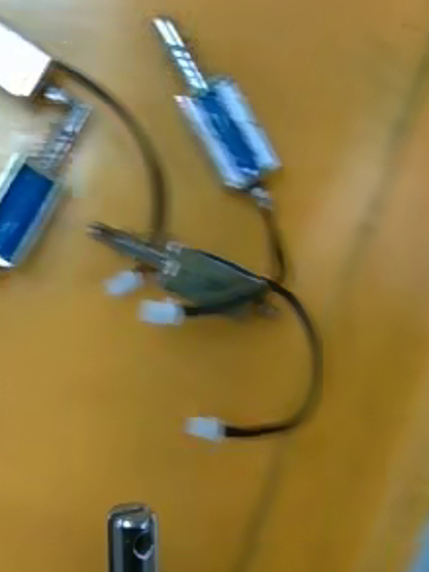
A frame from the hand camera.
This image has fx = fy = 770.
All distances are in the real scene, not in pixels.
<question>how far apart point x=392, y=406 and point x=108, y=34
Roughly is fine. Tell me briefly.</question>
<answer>The distance of point x=392, y=406 from point x=108, y=34 is about 132 millimetres.</answer>
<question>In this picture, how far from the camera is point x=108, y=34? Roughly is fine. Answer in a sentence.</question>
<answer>The distance between the camera and point x=108, y=34 comes out to 232 millimetres.</answer>
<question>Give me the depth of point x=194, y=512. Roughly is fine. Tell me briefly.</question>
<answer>Point x=194, y=512 sits 251 millimetres from the camera.</answer>
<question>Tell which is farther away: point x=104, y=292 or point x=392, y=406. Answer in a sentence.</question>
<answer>Between point x=104, y=292 and point x=392, y=406, the greater distance from the camera belongs to point x=104, y=292.</answer>
